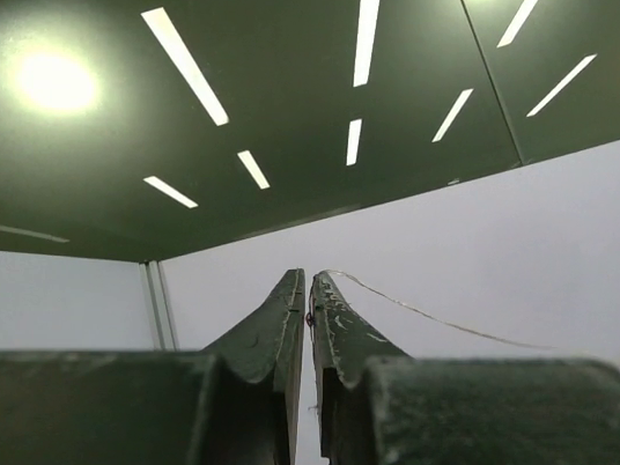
Is distance camera to the point at column 170, row 211 smaller than 2000 mm? Write 1 for yes and 0 for no.
1

Find the distance between the point at column 182, row 264 and the camera. I need it in mm. Reply in plain English.
From the lens, the point at column 182, row 264 is about 803 mm away.

camera to the point at column 51, row 45 distance pls
I need it in mm. Reply in plain English.
The range from the camera to the point at column 51, row 45 is 723 mm.

Which of the point at column 605, row 334 or the point at column 566, row 371 is the shorter distance from the camera? Reply in plain English.
Comparing how far the point at column 605, row 334 and the point at column 566, row 371 are from the camera, the nearer is the point at column 566, row 371.

For this image, determine the depth of the point at column 35, row 82. I need it in mm. Reply in plain English.
The estimated depth of the point at column 35, row 82 from the camera is 746 mm.

Work out how far the point at column 140, row 338 is from the camera's viewpoint. I need it in mm. Reply in plain English.
The point at column 140, row 338 is at a depth of 736 mm.

